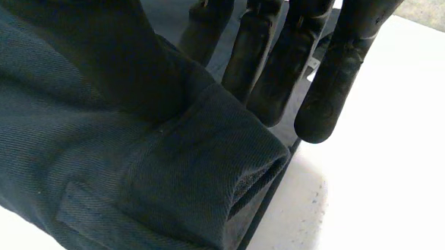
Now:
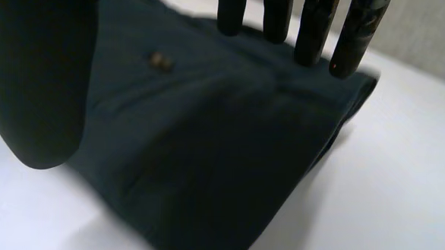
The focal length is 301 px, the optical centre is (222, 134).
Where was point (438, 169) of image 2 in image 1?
out of view
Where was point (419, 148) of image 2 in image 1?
out of view
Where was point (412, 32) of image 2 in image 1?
out of view
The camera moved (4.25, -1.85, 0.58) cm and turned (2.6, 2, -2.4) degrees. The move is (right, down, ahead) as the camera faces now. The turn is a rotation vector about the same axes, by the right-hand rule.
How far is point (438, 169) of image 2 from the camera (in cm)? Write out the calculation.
In image 1: out of view, so can't triangulate
Depth ≈ 29.1 cm
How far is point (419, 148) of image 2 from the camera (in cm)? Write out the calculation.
In image 1: out of view, so can't triangulate
Depth ≈ 31.6 cm
